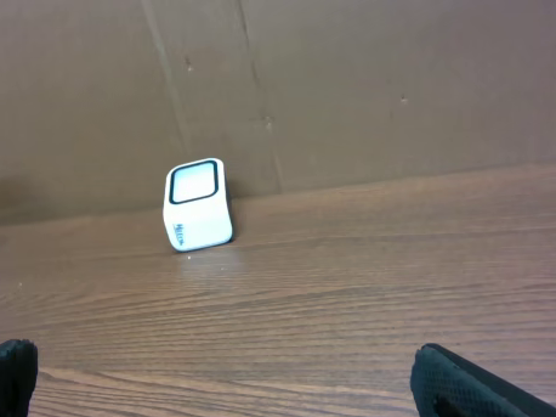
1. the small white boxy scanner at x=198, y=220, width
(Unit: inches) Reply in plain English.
A gripper closing on the small white boxy scanner at x=198, y=220 needs an opening of about 3.5 in.
